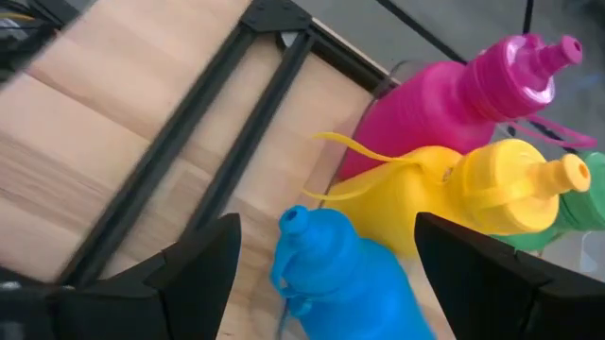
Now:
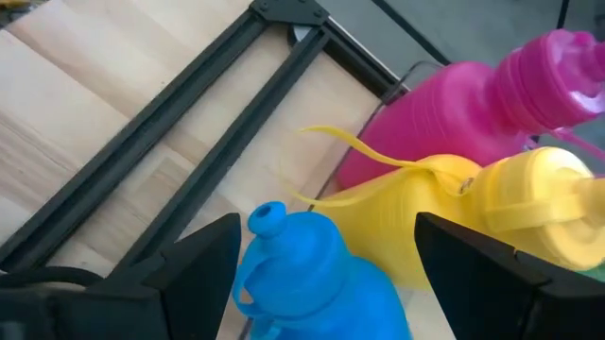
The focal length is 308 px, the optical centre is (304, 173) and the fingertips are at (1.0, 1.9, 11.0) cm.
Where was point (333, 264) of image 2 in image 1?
[349, 253]
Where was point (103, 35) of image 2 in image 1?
[110, 65]
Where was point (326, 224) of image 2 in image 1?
[341, 219]
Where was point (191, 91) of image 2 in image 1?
[199, 108]
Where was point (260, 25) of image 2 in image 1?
[250, 36]
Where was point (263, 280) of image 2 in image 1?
[295, 268]
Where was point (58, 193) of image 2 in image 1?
[101, 215]
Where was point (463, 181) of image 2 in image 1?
[445, 171]
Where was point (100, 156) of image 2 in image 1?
[130, 178]
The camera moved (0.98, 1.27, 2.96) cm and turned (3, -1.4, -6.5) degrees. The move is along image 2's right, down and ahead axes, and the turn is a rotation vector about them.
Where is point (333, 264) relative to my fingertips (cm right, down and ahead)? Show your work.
Same point in image 1: (349, 253)
Lens distortion: small
With the camera's turn undone = (349, 253) rotated by (-3, 1.4, 6.5) degrees = (347, 276)
Shift in x = 347 − 333 = 14 px
Pixels from centre = 347 − 304 = 43 px
Depth = (focal length × move right − pixels from centre × move ahead) ÷ shift = (308 × 0.98 − 43 × 2.96) ÷ 14 = (301.84 − 127.28) ÷ 14 = 174.56 ÷ 14 = 12.5 cm
Right of the camera = (x − centre x) × depth ÷ focal length = (333 − 304) × 12.5 ÷ 308 = 1.2 cm
Down from the camera = (y − centre y) × depth ÷ focal length = (264 − 173) × 12.5 ÷ 308 = 3.7 cm
From the fingertips = (right, down, depth) − fingertips = (1.2, 3.7, 12.5) − (1.0, 1.9, 11.0) = (0.2, 1.8, 1.5) cm
Between the fingers? no
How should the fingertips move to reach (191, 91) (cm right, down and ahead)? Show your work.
Same point in image 1: (199, 108)
Lens distortion: small
With the camera's turn undone = (199, 108) rotated by (-3, 1.4, 6.5) degrees = (215, 114)
Shift in x = 215 − 191 = 24 px
Pixels from centre = 215 − 304 = -89 px
Depth = (focal length × move right − pixels from centre × move ahead) ÷ shift = (308 × 0.98 − (-89) × 2.96) ÷ 24 = (301.84 − (-263.44)) ÷ 24 = 565.28 ÷ 24 = 23.6 cm
Right of the camera = (x − centre x) × depth ÷ focal length = (191 − 304) × 23.6 ÷ 308 = -8.7 cm
Down from the camera = (y − centre y) × depth ÷ focal length = (91 − 173) × 23.6 ÷ 308 = -6.3 cm
From the fingertips = (right, down, depth) − fingertips = (-8.7, -6.3, 23.6) − (1.0, 1.9, 11.0) = (-9.7, -8.2, 12.6) cm
Between the fingers? no
